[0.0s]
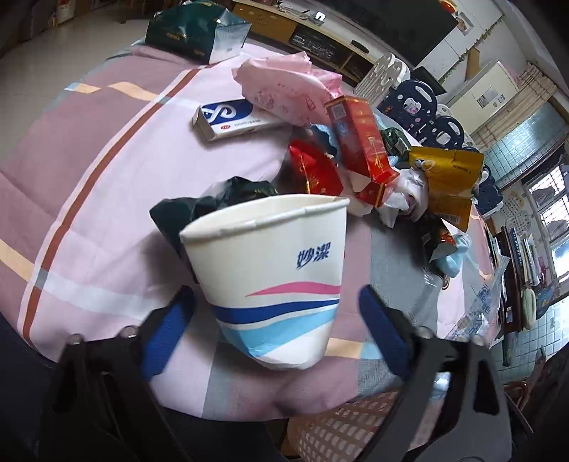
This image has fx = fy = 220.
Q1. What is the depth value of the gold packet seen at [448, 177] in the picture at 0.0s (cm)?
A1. 17.4 cm.

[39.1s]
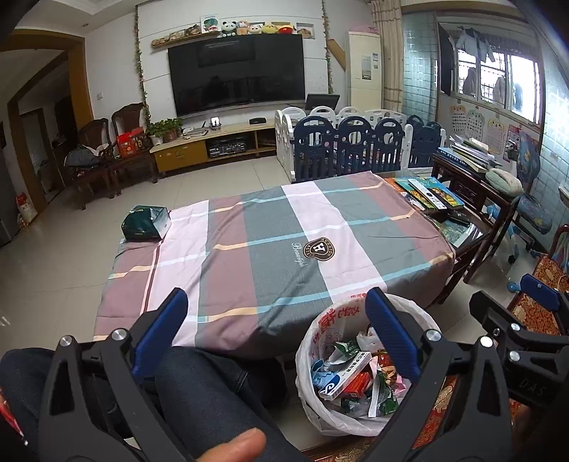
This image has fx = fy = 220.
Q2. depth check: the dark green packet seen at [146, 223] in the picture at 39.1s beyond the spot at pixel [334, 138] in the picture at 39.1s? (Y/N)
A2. N.

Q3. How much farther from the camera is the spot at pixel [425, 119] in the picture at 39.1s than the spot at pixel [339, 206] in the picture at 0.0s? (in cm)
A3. 199.6 cm.

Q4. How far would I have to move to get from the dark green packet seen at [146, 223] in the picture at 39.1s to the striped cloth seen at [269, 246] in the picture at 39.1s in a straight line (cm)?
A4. 38.2 cm.

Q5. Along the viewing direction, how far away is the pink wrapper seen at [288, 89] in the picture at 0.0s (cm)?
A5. 17.3 cm.

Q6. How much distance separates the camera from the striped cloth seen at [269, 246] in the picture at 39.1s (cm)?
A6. 55.8 cm.

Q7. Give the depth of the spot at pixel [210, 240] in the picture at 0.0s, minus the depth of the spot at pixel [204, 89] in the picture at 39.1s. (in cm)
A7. -210.3 cm.

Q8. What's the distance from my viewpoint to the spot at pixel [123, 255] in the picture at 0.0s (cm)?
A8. 11.5 cm.

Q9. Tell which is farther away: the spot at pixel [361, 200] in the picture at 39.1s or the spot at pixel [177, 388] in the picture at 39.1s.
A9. The spot at pixel [361, 200] in the picture at 39.1s.

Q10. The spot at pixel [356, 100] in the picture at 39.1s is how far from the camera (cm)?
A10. 232.5 cm.

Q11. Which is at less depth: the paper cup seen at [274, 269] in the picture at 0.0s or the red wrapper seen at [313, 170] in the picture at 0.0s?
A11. The paper cup.

